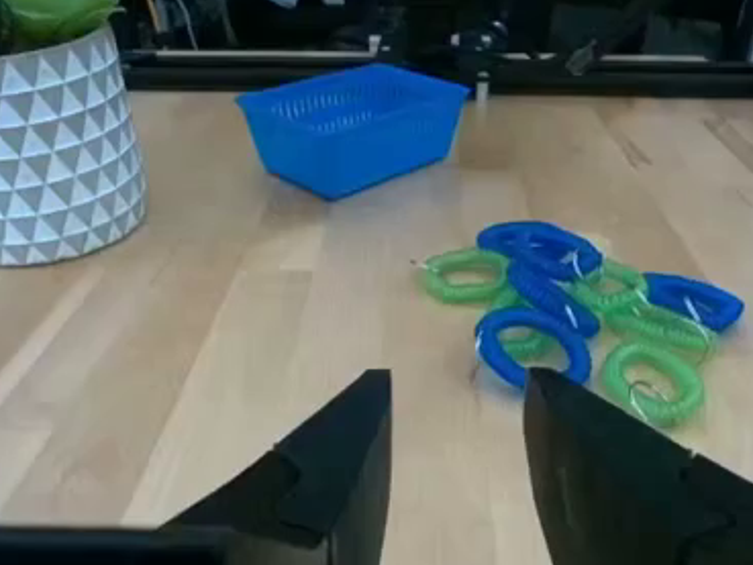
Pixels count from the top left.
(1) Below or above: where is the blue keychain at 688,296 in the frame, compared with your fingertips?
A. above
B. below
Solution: A
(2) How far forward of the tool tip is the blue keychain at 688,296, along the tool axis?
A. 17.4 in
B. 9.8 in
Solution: B
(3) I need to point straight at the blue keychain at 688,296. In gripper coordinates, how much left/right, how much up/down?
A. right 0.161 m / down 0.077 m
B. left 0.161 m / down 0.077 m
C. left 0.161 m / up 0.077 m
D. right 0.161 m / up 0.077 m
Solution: A
